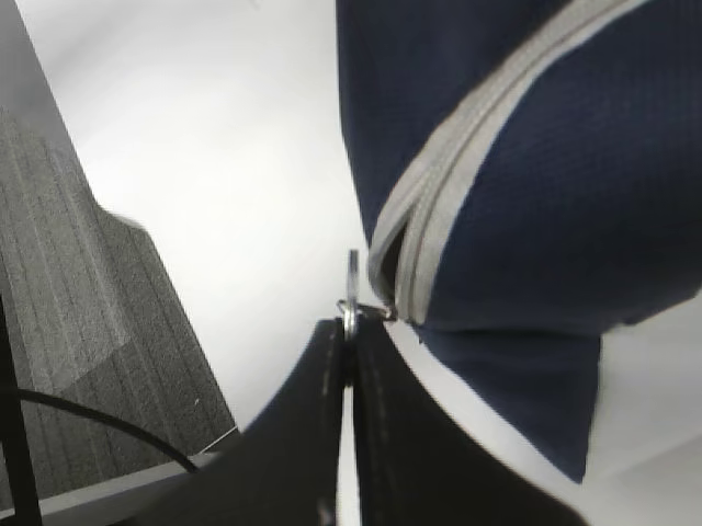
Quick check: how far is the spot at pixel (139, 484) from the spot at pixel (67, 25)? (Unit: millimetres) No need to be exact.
496
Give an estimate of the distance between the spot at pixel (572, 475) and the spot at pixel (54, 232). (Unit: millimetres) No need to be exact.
1578
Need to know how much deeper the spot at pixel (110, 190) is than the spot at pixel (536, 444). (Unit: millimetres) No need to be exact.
171
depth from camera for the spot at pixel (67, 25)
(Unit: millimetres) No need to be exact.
532
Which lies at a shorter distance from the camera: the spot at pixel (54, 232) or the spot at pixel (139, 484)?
spot at pixel (139, 484)
